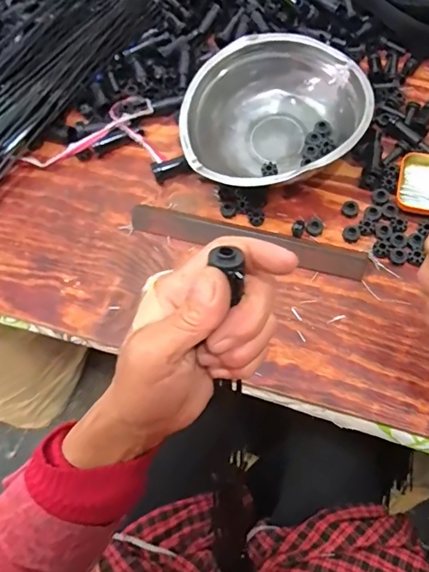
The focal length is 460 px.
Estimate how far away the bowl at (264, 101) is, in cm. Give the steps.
Endpoints: (180, 110), (373, 110)
True span ~ 21.8 cm
Span in the image = 373 - 180 = 193 px
Distance from the camera = focal length * true span / span in the image = 460 * 21.8 / 193 = 52.0 cm
